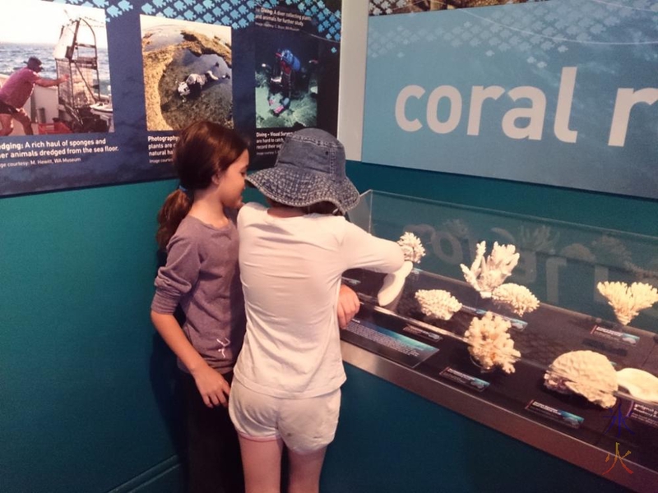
Operator: Estimate the physical length of the photograph of diver at (x=286, y=80) from the picture. (Unit: feet) No need to be exact.
Robot: Roughly 1 foot
Operator: Would a ruler show the denim bucket hat at (x=308, y=172) as wider than 2 feet?
Robot: No
Operator: Do you think the photograph of seafloor at (x=186, y=72) or the photograph of diver at (x=286, y=80) is closer to the camera?
Robot: The photograph of seafloor
Operator: To pick up the photograph of seafloor at (x=186, y=72), how wide is it across in feet? No need to be exact.
Robot: Roughly 1 foot
